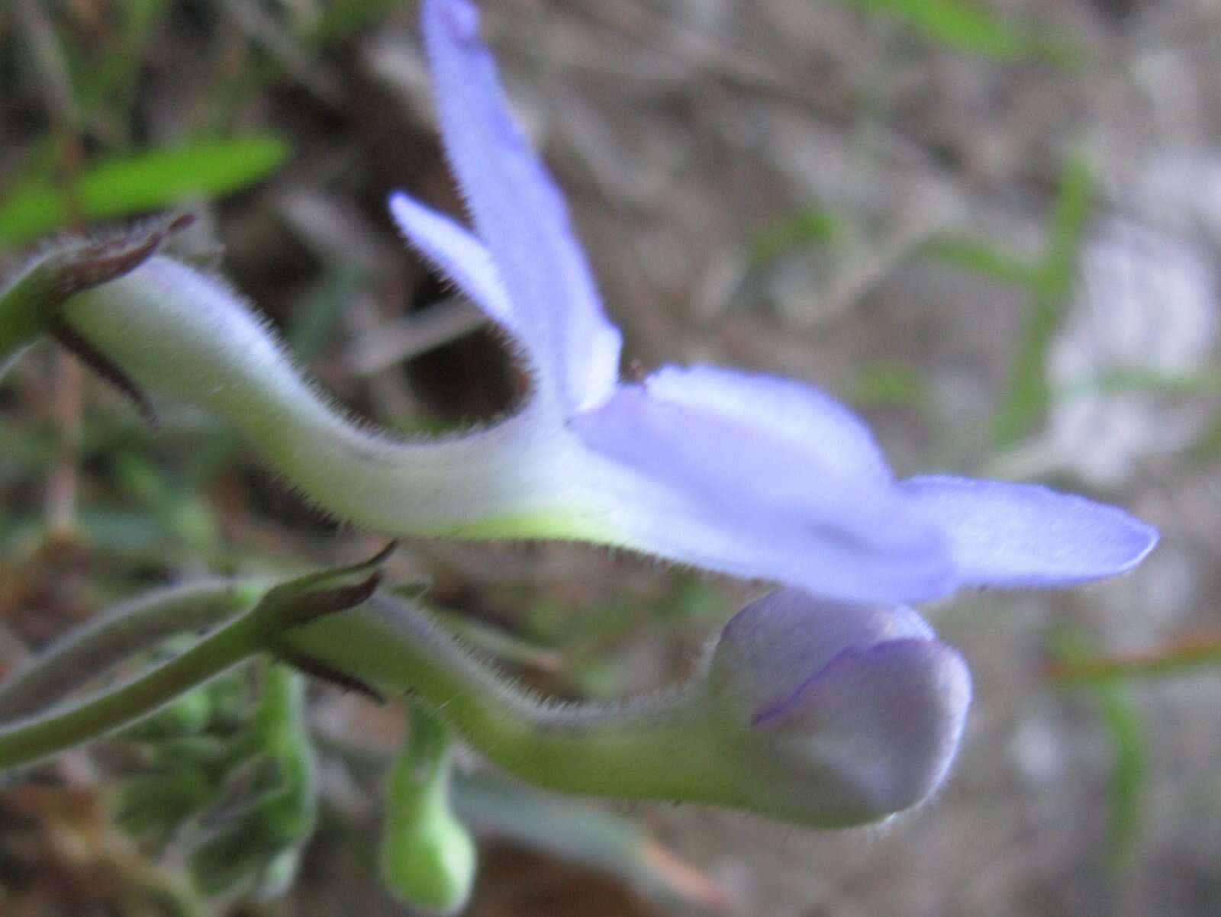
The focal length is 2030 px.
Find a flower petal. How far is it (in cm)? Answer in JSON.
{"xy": [760, 503], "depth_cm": 5.9}
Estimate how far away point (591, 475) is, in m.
0.07
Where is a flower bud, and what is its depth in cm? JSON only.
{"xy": [836, 706], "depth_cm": 6.7}
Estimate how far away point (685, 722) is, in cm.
7.1
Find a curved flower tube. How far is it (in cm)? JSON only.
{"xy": [717, 730], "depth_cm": 7.0}
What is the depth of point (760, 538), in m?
0.06
